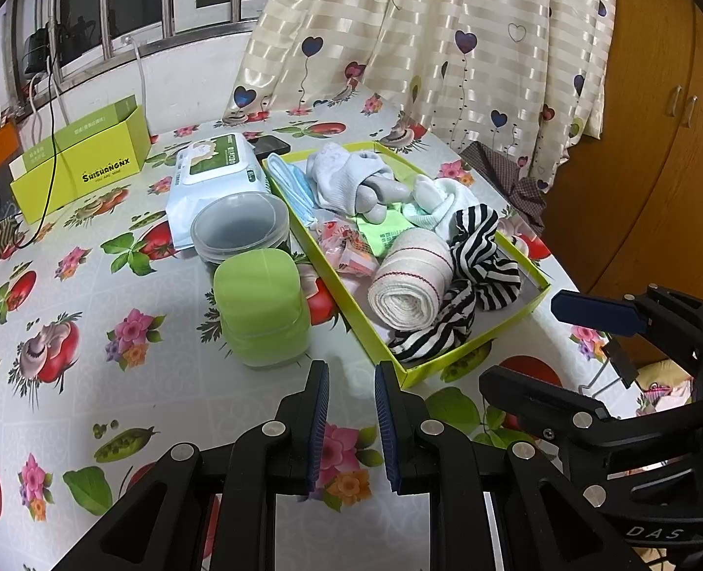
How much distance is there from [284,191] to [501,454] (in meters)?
0.27

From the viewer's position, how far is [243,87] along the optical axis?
477 mm

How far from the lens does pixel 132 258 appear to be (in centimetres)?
24.5

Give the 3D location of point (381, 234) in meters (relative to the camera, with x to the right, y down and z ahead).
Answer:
(0.025, -0.041, 0.242)

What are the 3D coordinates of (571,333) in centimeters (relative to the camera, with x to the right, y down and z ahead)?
(19.7, 4.1, 21.5)

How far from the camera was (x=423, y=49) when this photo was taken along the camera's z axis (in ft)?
1.62

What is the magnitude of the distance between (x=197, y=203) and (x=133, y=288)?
0.322ft

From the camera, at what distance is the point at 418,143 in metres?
0.41

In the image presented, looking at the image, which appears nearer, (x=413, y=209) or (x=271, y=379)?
(x=271, y=379)

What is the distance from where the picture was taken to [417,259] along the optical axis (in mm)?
184

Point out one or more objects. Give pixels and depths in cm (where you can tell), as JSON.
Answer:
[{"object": "yellow-green box", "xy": [430, 368], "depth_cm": 16.7}, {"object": "green carton", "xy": [82, 161]}, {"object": "clear tub", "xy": [241, 225]}, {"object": "rolled white bandage", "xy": [412, 279], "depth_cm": 17.0}, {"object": "green lidded jar", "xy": [263, 303], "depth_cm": 14.6}, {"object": "wipes pack", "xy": [214, 171], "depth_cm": 23.3}]

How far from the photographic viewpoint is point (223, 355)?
188mm

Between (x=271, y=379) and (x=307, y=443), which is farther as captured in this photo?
(x=271, y=379)

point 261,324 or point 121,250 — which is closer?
point 261,324

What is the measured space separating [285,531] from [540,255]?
324mm

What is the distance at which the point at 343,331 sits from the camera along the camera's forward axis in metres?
0.21

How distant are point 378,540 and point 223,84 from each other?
0.71 metres

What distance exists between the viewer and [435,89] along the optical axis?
21.18 inches
